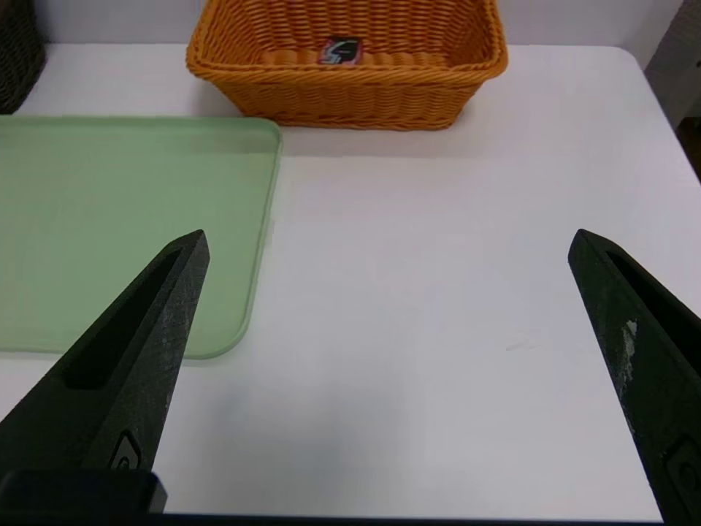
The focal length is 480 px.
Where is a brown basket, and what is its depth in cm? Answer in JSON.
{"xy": [434, 48], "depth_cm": 55.0}
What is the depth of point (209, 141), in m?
0.483
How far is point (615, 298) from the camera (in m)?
0.096
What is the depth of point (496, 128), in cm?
48.8
